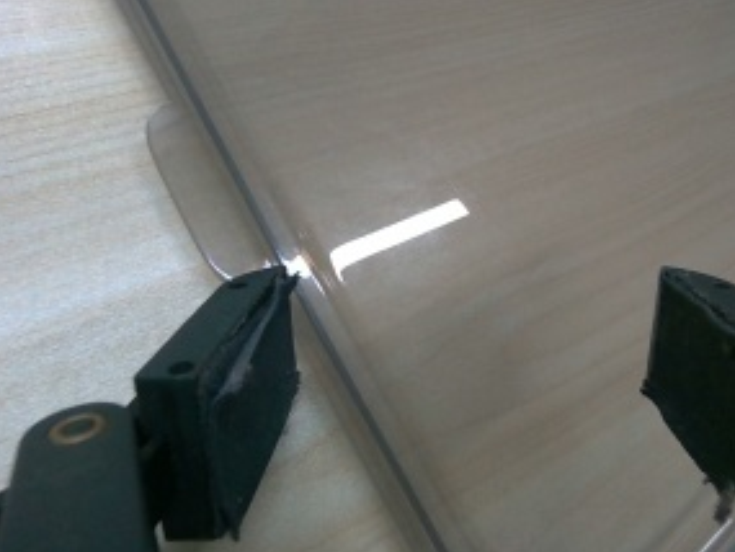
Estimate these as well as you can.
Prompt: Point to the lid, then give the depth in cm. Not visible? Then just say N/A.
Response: (553, 174), 17.0 cm

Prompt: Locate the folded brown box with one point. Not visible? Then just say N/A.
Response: N/A

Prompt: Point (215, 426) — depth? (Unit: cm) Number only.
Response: 6.8

